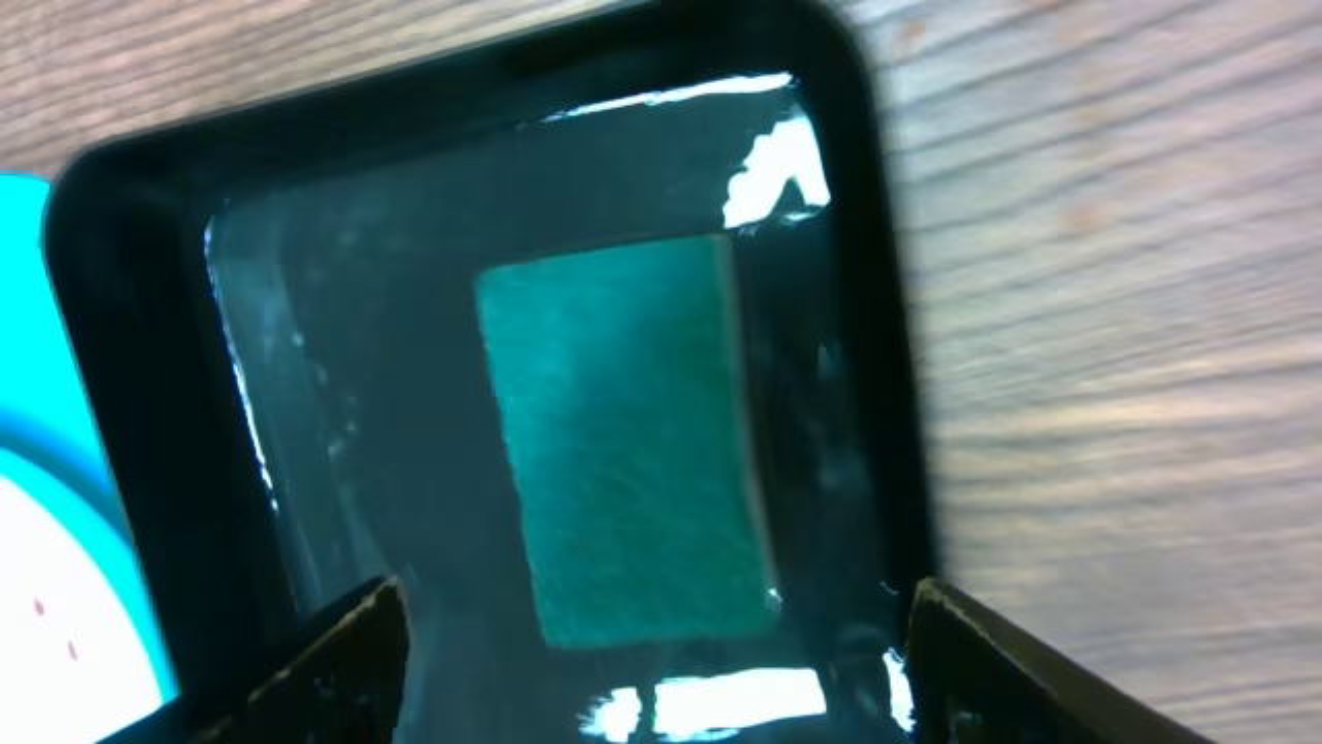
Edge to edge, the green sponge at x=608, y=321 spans 54 millimetres.
